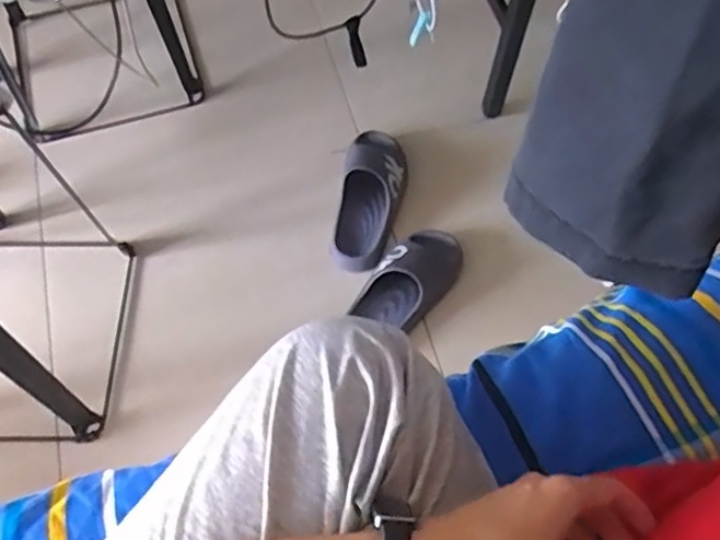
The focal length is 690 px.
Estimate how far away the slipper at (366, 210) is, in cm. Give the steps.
Opposite edges: (381, 131), (358, 273)
Physical size across the view ~ 24.7 cm
Apparent size = sqrt((381 - 358)**2 + (273 - 131)**2) = 144 px
Depth = focal length * physical size / apparent size = 690 * 24.7 / 144 = 118.4 cm
